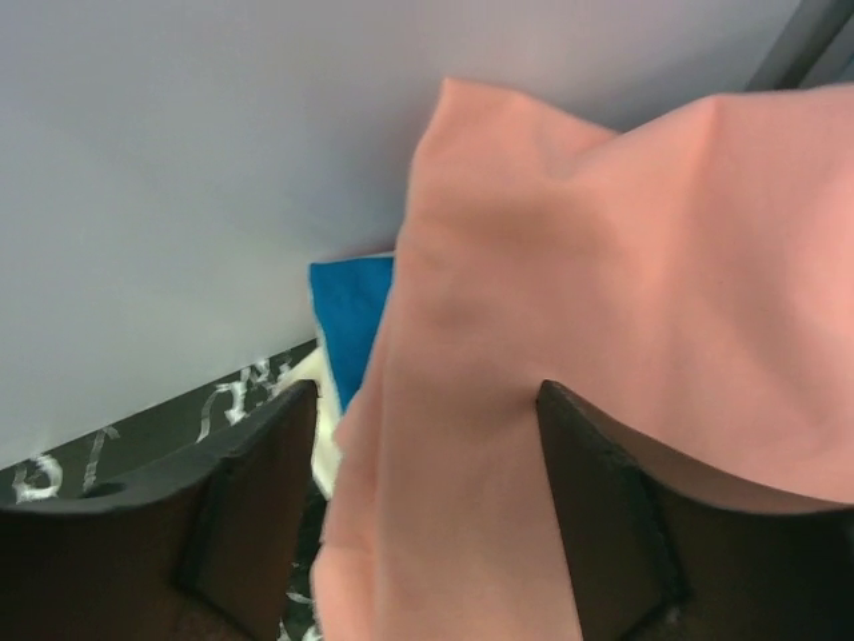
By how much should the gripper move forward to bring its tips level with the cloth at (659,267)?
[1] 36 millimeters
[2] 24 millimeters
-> 1
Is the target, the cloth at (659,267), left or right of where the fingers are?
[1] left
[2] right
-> 2
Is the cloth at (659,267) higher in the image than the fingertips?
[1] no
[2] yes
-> 2
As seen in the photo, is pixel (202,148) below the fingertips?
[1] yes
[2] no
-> 2
